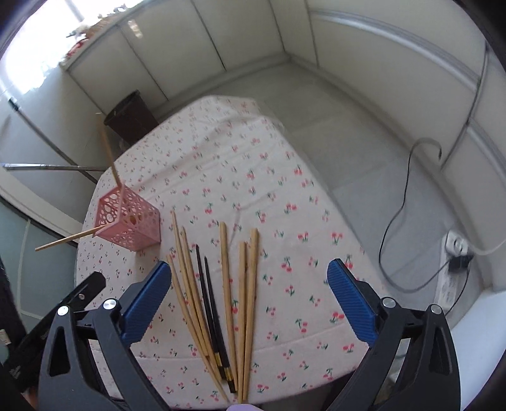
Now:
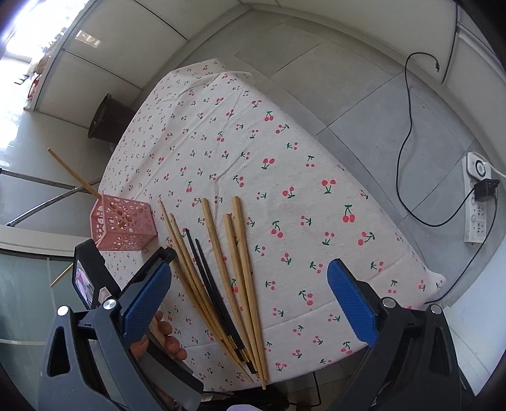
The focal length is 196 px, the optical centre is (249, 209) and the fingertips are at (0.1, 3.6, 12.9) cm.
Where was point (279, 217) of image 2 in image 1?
[291, 254]
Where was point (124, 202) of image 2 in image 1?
[138, 199]
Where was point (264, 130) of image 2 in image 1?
[292, 180]
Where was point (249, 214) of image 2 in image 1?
[264, 247]
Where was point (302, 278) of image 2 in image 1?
[300, 308]
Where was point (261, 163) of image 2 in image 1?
[284, 207]
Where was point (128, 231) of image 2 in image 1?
[136, 229]
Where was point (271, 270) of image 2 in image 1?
[274, 298]
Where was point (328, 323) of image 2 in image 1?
[316, 350]
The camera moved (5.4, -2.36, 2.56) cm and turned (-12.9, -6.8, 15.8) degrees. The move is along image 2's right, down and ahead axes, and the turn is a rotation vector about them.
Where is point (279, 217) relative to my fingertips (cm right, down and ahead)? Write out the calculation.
Match in image 1: (291, 254)
Lens distortion: small
Without the rotation = (291, 254) rotated by (12.9, 6.8, -15.8) degrees = (320, 194)
Parallax in x = 320 − 279 = 41 px
Pixels from centre = 320 − 249 = 71 px
Depth = (focal length × move right − pixels from centre × move ahead) / parallax = (196 × 5.4 − 71 × 2.56) / 41 = (1058.4 − 181.76) / 41 = 876.64 / 41 = 21.4 cm
Right of the camera = (x − centre x) × depth / focal length = (279 − 249) × 21.4 / 196 = 3.3 cm
Down from the camera = (y − centre y) × depth / focal length = (217 − 209) × 21.4 / 196 = 0.9 cm
From the fingertips = (right, down, depth) − fingertips = (3.3, 0.9, 21.4) − (0.1, 3.6, 12.9) = (3.2, -2.7, 8.5) cm
Would closing now pinch that exact spot? no
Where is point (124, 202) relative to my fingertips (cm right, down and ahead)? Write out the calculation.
Match in image 1: (138, 199)
Lens distortion: too large to triangulate
Depth ≈ 27.7 cm
Right of the camera ≈ -20.9 cm
Down from the camera ≈ -1.1 cm
From the fingertips = (right, down, depth) − fingertips = (-20.9, -1.1, 27.7) − (0.1, 3.6, 12.9) = (-21.0, -4.7, 14.8) cm
Would closing now pinch that exact spot? no
